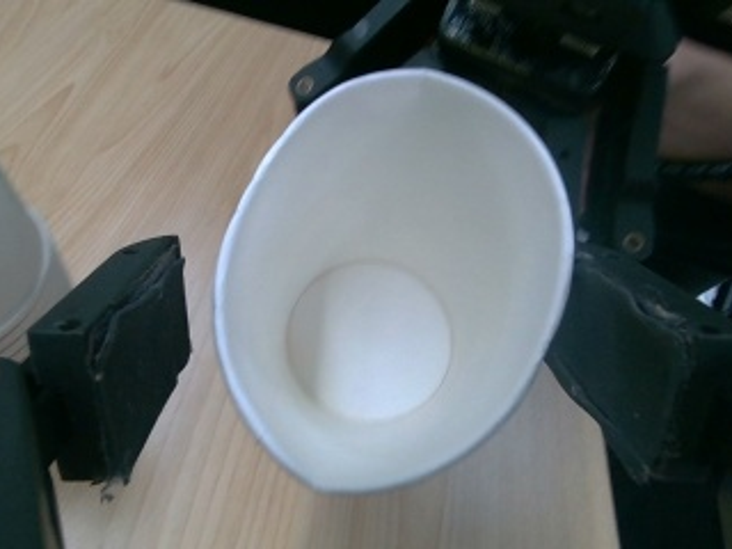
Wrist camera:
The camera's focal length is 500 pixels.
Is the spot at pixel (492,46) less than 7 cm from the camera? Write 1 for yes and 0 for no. 0
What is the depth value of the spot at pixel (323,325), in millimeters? approximately 132 mm
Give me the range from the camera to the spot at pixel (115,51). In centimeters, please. approximately 37.8 cm
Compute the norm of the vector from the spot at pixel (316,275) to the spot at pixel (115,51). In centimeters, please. approximately 35.4 cm
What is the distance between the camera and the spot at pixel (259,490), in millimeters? approximately 220 mm
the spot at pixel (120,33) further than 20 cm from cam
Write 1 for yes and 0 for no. 1
